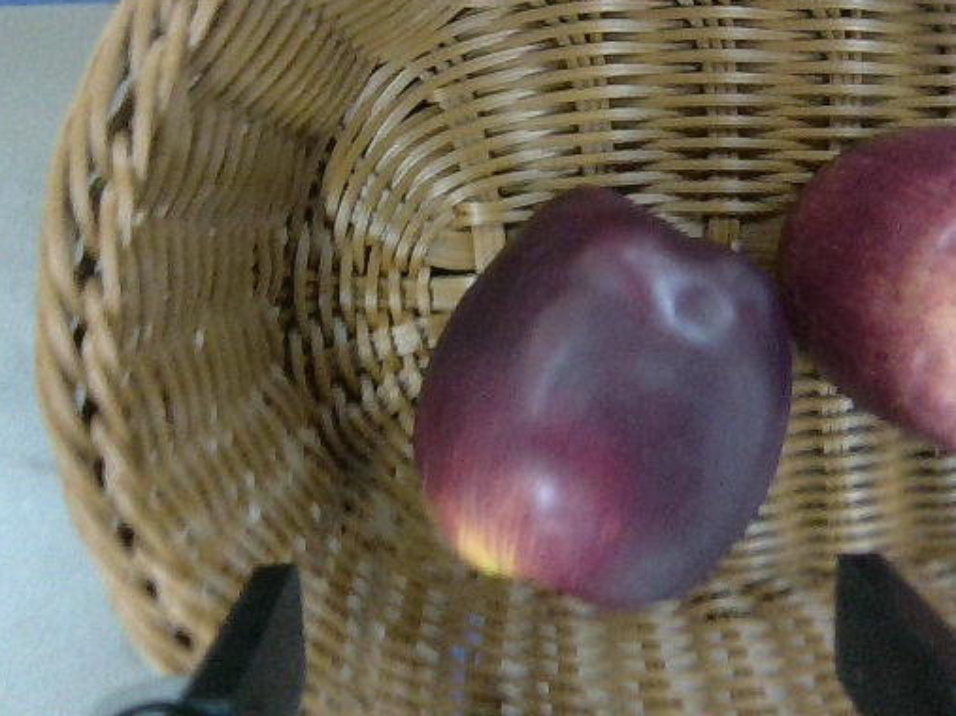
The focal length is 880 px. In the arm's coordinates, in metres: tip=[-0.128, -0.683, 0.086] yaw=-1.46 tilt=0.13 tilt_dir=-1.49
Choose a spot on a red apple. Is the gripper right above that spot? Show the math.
Red apple: at (939, 245)
Where the gripper would land: (559, 573)
Offset right in the image ≈ 0.078 m
Offset up in the image ≈ 0.059 m
Image right, in the arm's axes = (cos(yaw), sin(yaw)) = (cos(-1.46), sin(-1.46)) = (0.111, -0.994)
Image up, in the arm's axes = (-sin(yaw), cos(yaw)) = (0.994, 0.111)
Move = offset right × image right + offset up × image up = 0.078 × (0.111, -0.994) + 0.059 × (0.994, 0.111) = (0.067, -0.071) m
Target = tip + move = (-0.128, -0.683) + (0.067, -0.071) = (-0.061, -0.754) m
Distance to move = √(0.067² + (-0.071)²) = 0.098 m
Lined up (within 0.02 m)? 0.098 ≥ 0.02, so no
